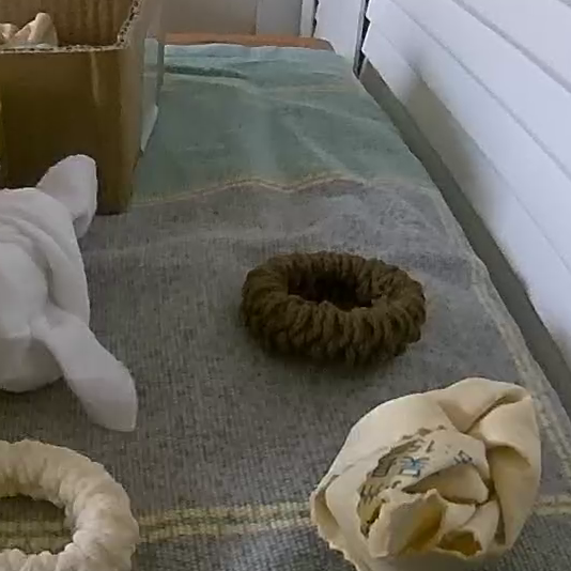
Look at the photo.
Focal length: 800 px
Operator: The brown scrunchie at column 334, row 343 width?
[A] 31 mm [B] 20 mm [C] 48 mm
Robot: [C] 48 mm
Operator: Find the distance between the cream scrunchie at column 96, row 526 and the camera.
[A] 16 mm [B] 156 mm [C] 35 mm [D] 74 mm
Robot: [B] 156 mm
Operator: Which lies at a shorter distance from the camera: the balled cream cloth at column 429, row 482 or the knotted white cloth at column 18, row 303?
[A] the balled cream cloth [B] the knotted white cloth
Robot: [A] the balled cream cloth
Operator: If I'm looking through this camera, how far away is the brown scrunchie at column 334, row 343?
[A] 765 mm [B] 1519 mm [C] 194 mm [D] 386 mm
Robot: [C] 194 mm
